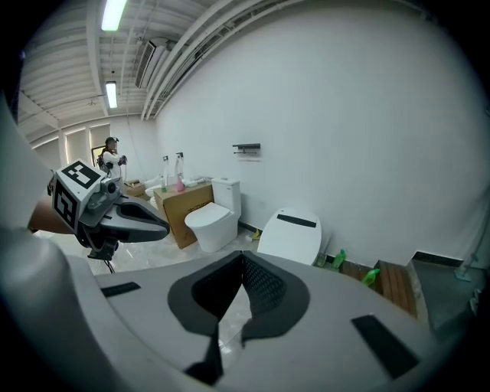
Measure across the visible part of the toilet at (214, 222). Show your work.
Physical size ≈ 77.3 cm
Opposite edges: (199, 244), (239, 186)
Apparent size = √((239 − 199)² + (244 − 186)²) = 70 px
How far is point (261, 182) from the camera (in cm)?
121.9
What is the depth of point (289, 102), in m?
0.793
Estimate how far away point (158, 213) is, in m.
0.171
